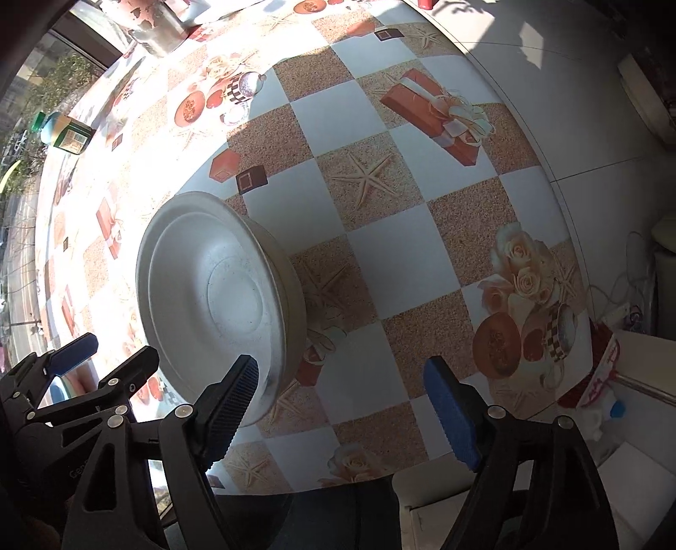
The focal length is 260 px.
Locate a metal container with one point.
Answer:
(158, 31)

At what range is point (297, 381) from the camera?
26.0 cm

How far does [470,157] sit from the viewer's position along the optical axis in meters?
0.225

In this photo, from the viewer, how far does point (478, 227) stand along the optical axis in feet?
0.753

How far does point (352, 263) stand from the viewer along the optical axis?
251 mm

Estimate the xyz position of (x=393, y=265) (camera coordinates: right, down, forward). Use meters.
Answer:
(0.051, -0.022, 0.247)

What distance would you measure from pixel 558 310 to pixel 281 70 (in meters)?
0.448

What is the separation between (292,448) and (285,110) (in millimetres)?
395

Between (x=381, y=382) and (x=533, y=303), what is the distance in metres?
0.181

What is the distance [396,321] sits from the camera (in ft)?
0.814

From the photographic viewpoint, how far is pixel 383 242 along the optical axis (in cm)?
24.7

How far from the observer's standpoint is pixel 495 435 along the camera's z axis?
6.1 centimetres

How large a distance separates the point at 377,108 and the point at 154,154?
315 millimetres

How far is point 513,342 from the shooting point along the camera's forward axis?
0.227m

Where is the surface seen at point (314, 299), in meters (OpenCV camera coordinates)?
(-0.025, 0.011, 0.256)
